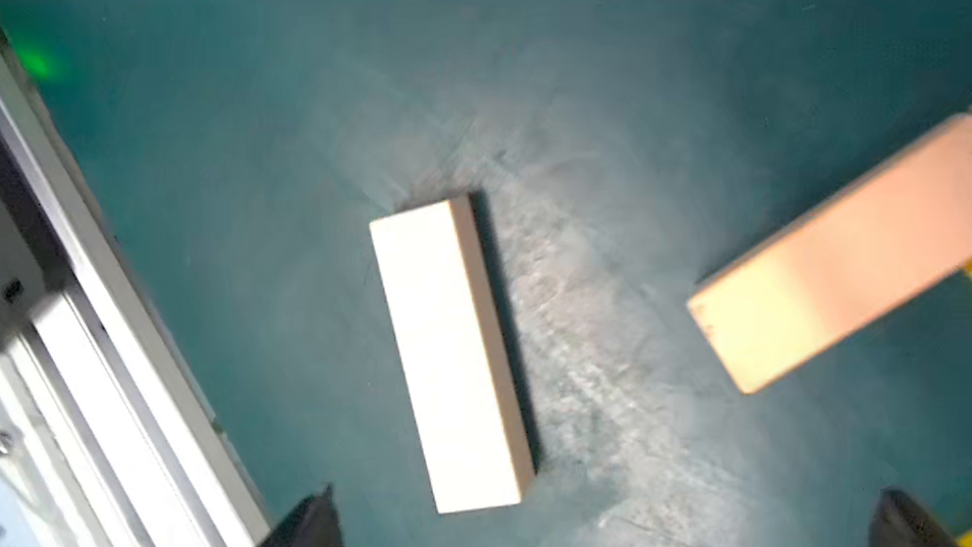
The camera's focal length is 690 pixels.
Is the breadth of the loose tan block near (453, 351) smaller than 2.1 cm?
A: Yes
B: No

B

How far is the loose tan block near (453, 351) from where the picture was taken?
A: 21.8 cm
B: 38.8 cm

A

